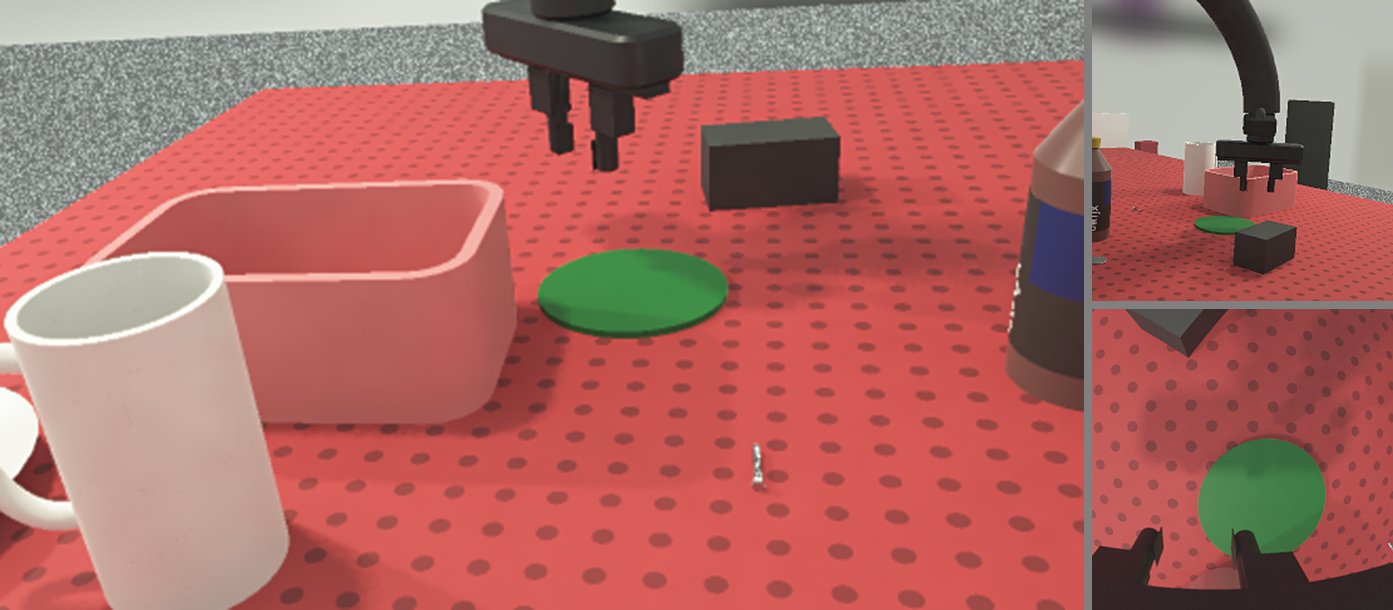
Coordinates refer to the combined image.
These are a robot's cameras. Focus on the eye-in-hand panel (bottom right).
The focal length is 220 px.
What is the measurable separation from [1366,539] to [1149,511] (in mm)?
207

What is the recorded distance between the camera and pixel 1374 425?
0.173 m

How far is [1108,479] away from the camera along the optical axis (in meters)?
0.152

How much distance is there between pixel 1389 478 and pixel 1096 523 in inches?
10.70

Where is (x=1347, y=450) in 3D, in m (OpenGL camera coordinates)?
(0.088, 0.007, -0.173)

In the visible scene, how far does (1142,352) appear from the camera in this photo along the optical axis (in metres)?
0.139

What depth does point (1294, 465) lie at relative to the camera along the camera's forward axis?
0.165 metres

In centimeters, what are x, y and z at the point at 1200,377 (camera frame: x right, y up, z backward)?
(-2.9, 5.8, -14.9)

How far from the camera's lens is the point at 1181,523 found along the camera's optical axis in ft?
0.545

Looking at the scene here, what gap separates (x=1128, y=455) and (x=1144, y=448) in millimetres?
14

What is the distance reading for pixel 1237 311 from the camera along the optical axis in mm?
143

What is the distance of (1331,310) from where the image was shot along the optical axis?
0.495ft

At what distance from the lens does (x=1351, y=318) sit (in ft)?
0.505

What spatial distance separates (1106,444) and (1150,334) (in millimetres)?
91
